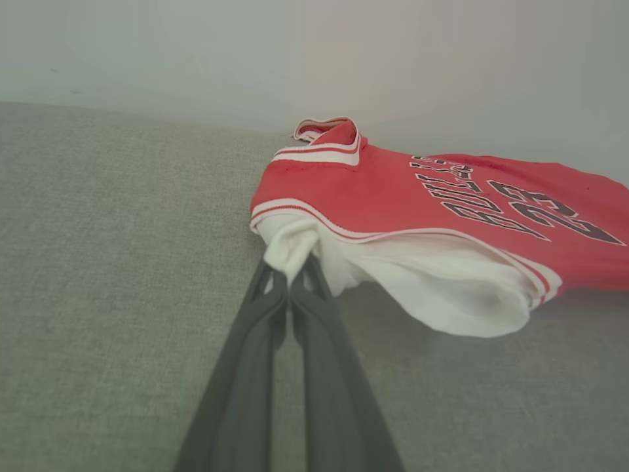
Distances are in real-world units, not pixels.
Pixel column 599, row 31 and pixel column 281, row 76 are forty-three centimetres apart.
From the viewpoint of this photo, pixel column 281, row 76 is forty-five centimetres away.
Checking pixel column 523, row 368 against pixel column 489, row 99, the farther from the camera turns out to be pixel column 489, row 99.
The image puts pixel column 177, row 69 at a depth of forty-four centimetres.
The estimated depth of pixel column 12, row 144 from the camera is twenty-two centimetres.
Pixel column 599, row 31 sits forty-one centimetres from the camera.
